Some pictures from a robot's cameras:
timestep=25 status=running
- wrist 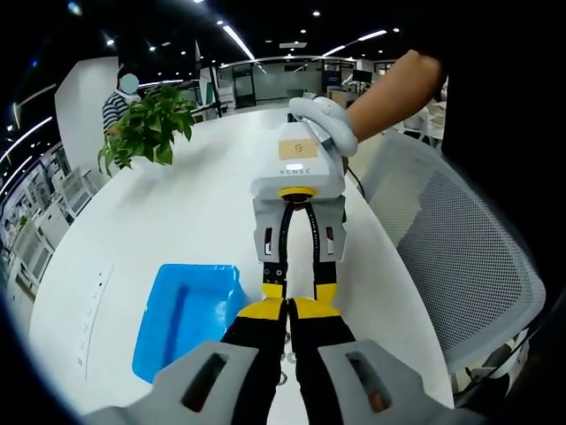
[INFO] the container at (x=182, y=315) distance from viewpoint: 8 inches.
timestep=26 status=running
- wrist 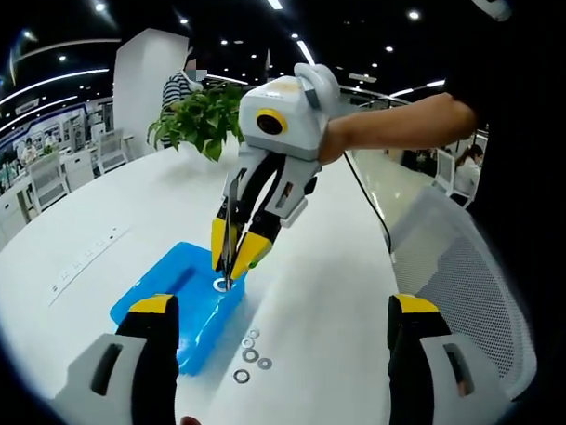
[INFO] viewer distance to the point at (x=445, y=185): 63 inches.
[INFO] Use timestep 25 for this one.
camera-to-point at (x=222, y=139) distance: 34 inches.
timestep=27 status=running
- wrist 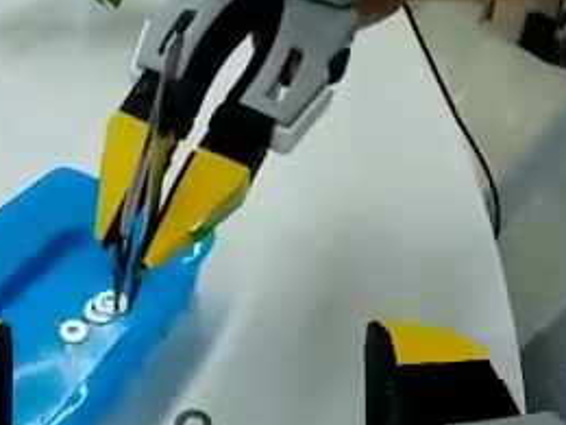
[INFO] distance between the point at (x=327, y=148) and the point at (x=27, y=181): 12 inches.
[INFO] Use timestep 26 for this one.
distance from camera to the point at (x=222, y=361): 7 inches.
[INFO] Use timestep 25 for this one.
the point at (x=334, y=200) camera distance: 7 inches.
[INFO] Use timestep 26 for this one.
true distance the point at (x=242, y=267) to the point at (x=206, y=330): 3 inches.
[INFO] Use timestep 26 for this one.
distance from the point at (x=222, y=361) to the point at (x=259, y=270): 7 inches.
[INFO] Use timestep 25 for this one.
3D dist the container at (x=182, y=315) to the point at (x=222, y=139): 34 inches.
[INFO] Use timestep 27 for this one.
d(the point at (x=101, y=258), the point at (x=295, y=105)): 8 inches.
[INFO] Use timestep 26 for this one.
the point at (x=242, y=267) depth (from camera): 6 inches.
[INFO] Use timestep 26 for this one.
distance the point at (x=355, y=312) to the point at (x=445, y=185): 86 inches.
